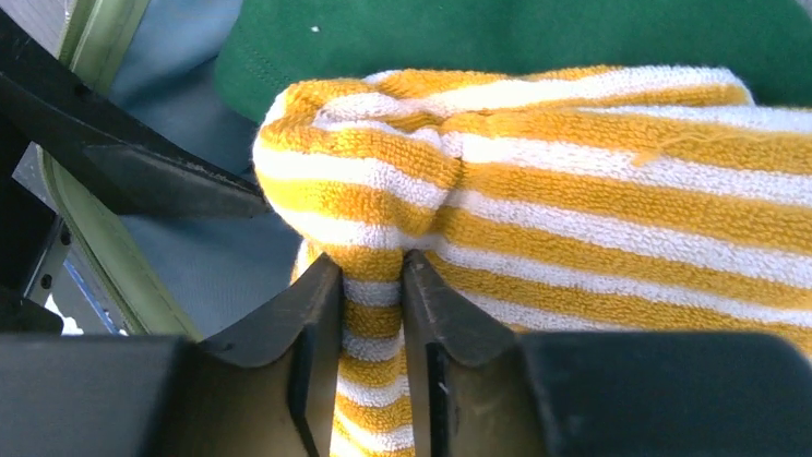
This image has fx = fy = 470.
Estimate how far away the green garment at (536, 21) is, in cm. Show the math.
Physical span ~ 17.7 cm
Edges: (234, 28), (806, 15)
Apparent span = sqrt((806 - 234)**2 + (28 - 15)**2) = 572 px
Depth = focal length * physical span / apparent span = 470 * 17.7 / 572 = 14.5 cm
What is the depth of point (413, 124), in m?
0.14
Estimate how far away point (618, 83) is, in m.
0.13
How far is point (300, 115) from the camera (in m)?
0.14
